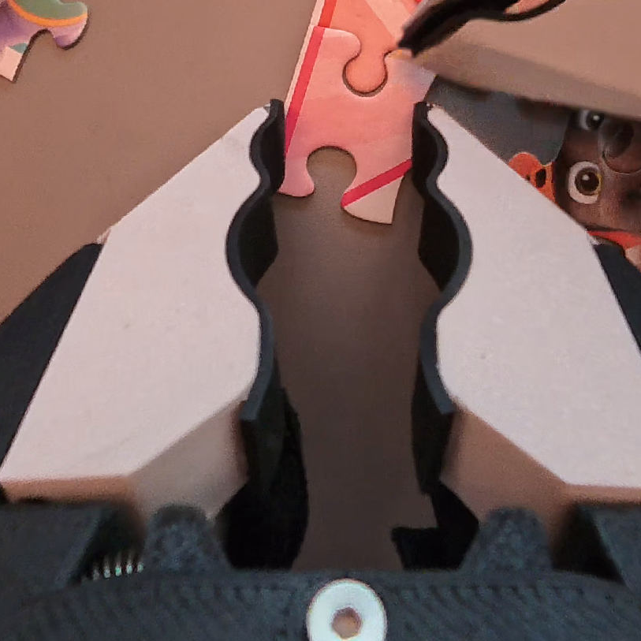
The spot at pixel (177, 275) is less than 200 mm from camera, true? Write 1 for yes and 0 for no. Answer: 1
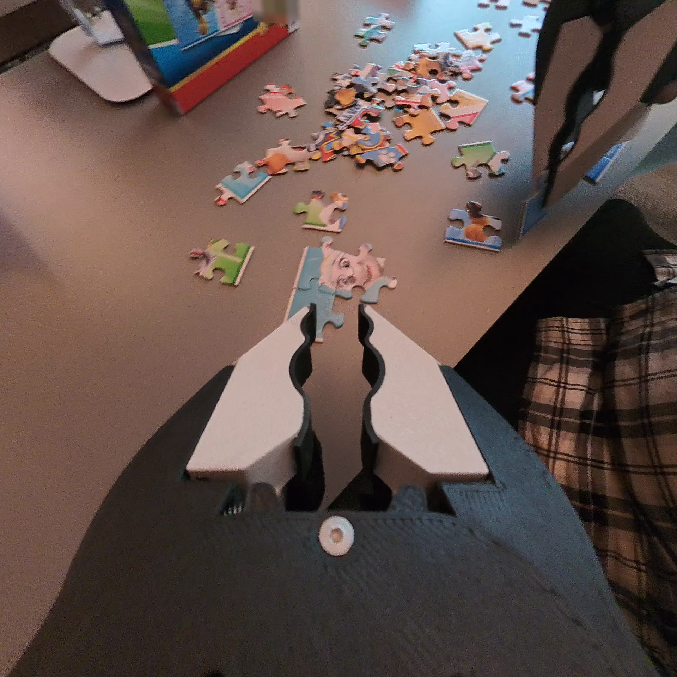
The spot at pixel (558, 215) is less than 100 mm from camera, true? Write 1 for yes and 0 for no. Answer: 0
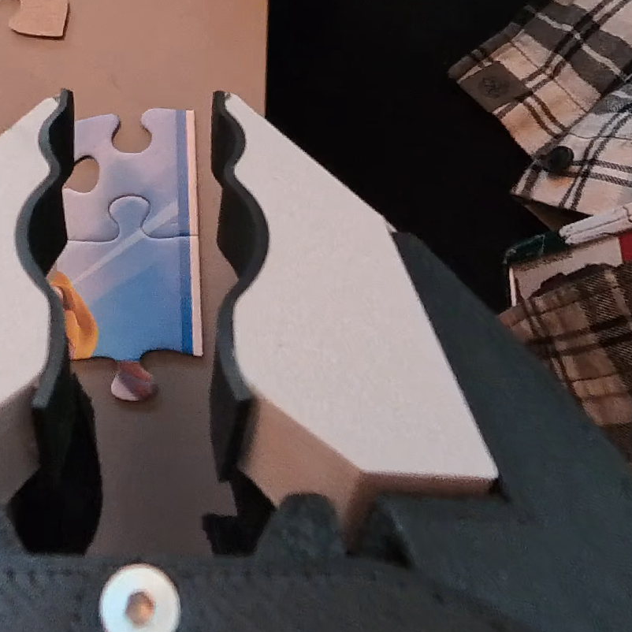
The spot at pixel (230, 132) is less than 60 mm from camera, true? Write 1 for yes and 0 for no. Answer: 0
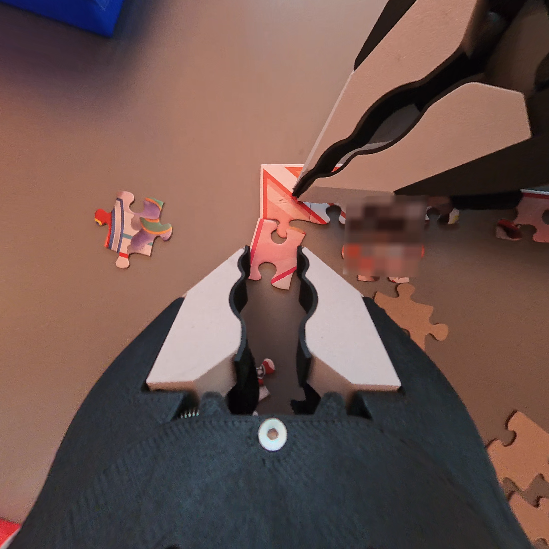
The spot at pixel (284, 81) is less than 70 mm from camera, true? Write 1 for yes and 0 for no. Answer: 0
